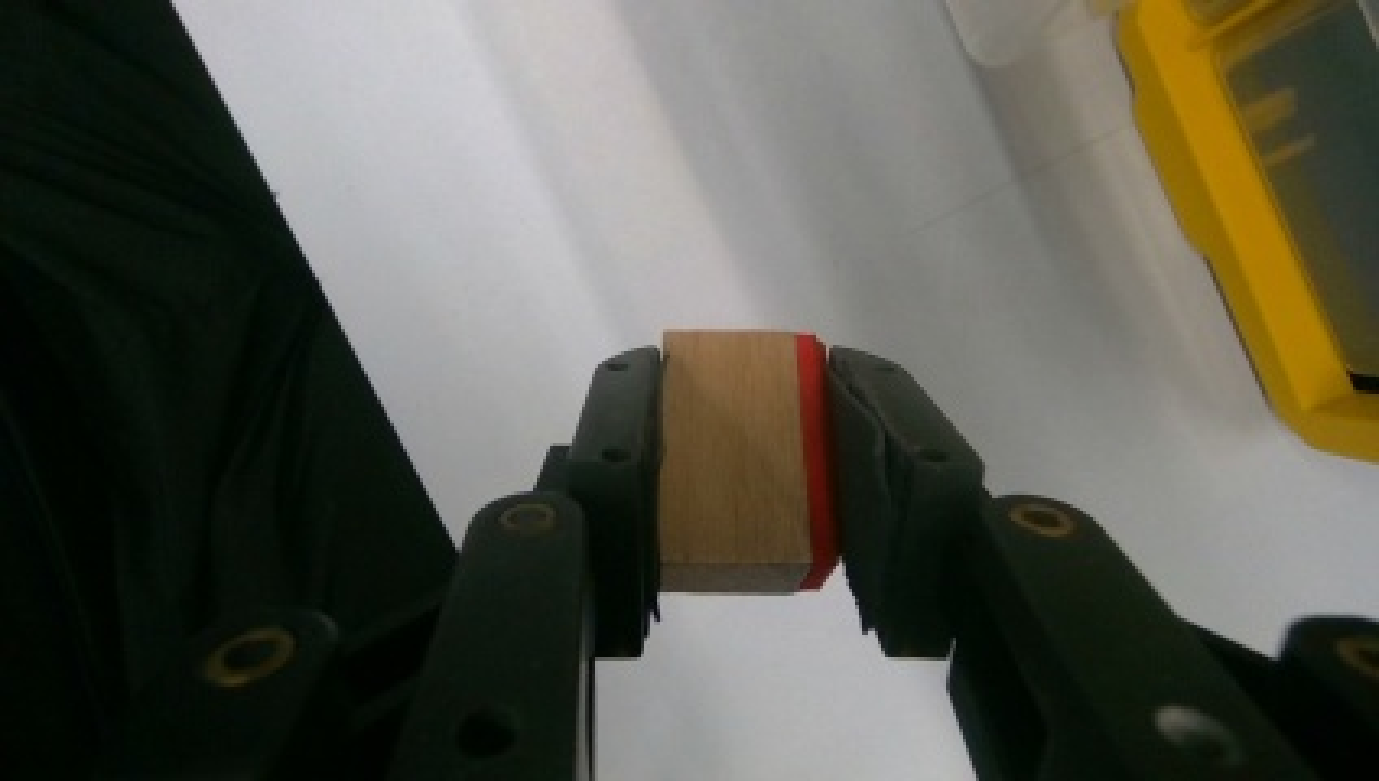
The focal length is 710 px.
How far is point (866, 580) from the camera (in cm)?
7.5
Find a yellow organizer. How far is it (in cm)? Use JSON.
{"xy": [1250, 69], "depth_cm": 20.2}
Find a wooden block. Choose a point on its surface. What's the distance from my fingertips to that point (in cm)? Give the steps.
Where the fingertips would meet: pixel (743, 431), depth ≈ 11.2 cm
Wooden block: pixel (749, 541), depth ≈ 7.9 cm
Forward = object depth - fingertip depth = 7.9 - 11.2 = -3.3 cm
Right of the fingertips ≈ -0.2 cm
Down from the fingertips ≈ 1.0 cm
Distance = sqrt(forward^2 + right^2 + down^2) = sqrt((-3.3)^2 + (-0.2)^2 + 1.0^2) = 3.5 cm
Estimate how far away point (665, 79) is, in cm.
25.6
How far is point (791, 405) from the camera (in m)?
0.088
